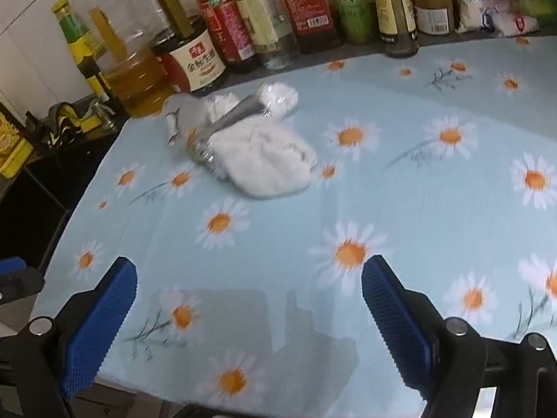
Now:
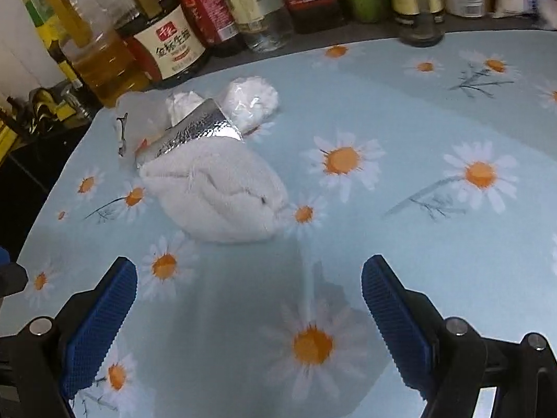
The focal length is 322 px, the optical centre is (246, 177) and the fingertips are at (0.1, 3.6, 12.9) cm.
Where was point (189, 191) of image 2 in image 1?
[251, 150]
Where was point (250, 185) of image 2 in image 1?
[296, 143]
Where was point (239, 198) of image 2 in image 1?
[289, 152]
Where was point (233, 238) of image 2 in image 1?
[280, 189]
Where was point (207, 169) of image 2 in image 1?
[266, 132]
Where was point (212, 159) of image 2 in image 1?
[268, 126]
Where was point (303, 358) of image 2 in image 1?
[345, 264]
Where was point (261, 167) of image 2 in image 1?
[299, 137]
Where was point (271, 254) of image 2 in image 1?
[307, 201]
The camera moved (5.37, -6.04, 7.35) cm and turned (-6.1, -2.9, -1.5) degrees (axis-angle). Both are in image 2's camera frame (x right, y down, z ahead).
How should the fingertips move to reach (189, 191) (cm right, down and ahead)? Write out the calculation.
In image 1: (251, 150)
Lens distortion: small
Corrected for the turn = (251, 150) rotated by (6.1, 2.9, 1.5) degrees = (269, 115)
Shift in x = 269 - 189 = 80 px
Pixels from centre = 269 - 246 = 23 px
Depth = (focal length * move right - pixels from centre * move ahead) / shift = (322 * 5.37 - 23 * 7.35) / 80 = (1729.14 - 169.05) / 80 = 1560.09 / 80 = 19.5 cm
Right of the camera = (x - centre x) * depth / focal length = (189 - 246) * 19.5 / 322 = -3.5 cm
Down from the camera = (y - centre y) * depth / focal length = (191 - 177) * 19.5 / 322 = 0.8 cm
Offset = (right, down, depth) - fingertips = (-3.5, 0.8, 19.5) - (0.1, 3.6, 12.9) = (-3.6, -2.8, 6.6) cm
Is that point where the fingertips would close? no
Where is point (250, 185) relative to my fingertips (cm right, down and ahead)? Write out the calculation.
In image 1: (296, 143)
Lens distortion: small
Corrected for the turn = (296, 143) rotated by (6.1, 2.9, 1.5) degrees = (315, 109)
Shift in y = 109 - 185 = -76 px
Pixels from centre = 109 - 177 = -68 px
Depth = (focal length * move down - pixels from centre * move ahead) / shift = (322 * (-6.04) - (-68) * 7.35) / (-76) = (-1944.88 - (-499.8)) / (-76) = -1445.08 / (-76) = 19.0 cm
Right of the camera = (x - centre x) * depth / focal length = (250 - 246) * 19.0 / 322 = 0.2 cm
Down from the camera = (y - centre y) * depth / focal length = (185 - 177) * 19.0 / 322 = 0.5 cm
Offset = (right, down, depth) - fingertips = (0.2, 0.5, 19.0) - (0.1, 3.6, 12.9) = (0.1, -3.1, 6.1) cm
Is that point where the fingertips would close? no
